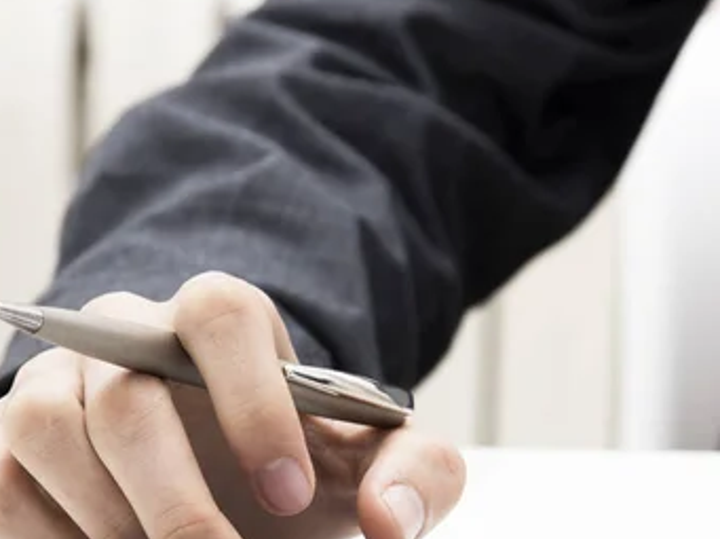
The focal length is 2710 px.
Question: What's the camera depth reading for the pen at (184, 370)?
Answer: The estimated depth of the pen at (184, 370) from the camera is 680 mm.

